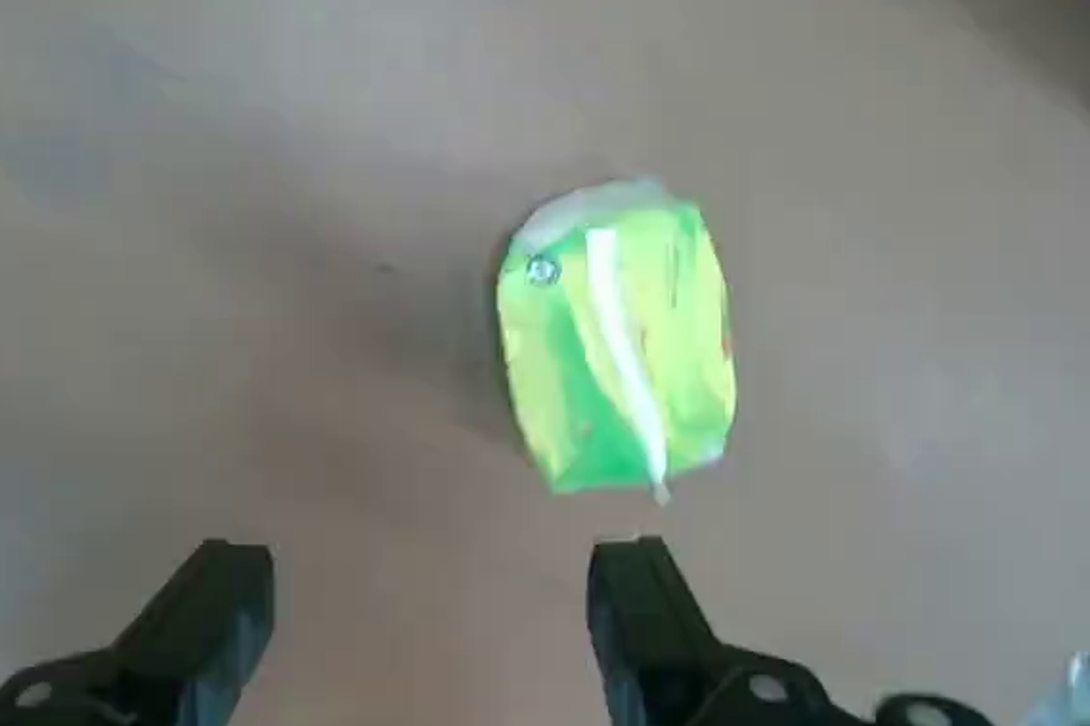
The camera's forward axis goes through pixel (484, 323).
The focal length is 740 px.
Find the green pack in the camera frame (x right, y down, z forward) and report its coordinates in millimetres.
(60, -13, 343)
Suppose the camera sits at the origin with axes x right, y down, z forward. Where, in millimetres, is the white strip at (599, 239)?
(52, -38, 335)
